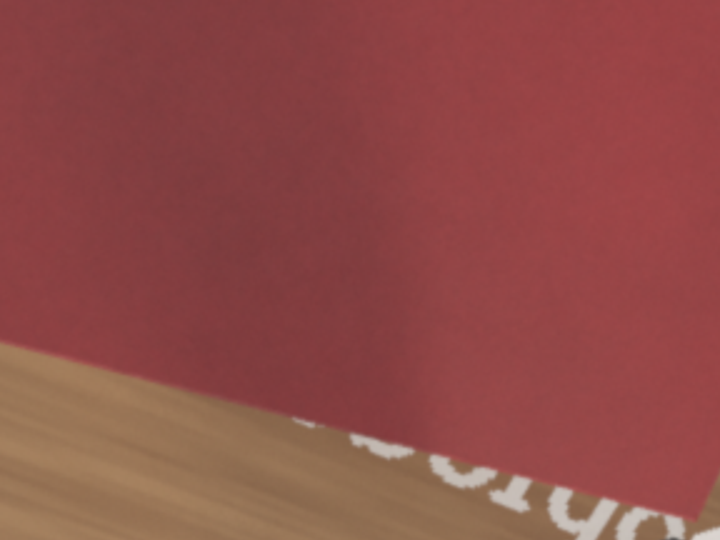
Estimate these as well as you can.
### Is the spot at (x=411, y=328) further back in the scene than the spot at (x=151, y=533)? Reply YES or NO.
NO.

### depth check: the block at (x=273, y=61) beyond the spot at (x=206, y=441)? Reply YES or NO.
NO.

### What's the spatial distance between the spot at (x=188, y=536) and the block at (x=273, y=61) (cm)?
Roughly 7.5 cm in a straight line.

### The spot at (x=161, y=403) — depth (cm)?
Depth: 10.6 cm.

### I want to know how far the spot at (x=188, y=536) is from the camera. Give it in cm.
11.2 cm or so.

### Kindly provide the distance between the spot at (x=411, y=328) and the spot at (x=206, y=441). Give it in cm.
Just about 5.1 cm.

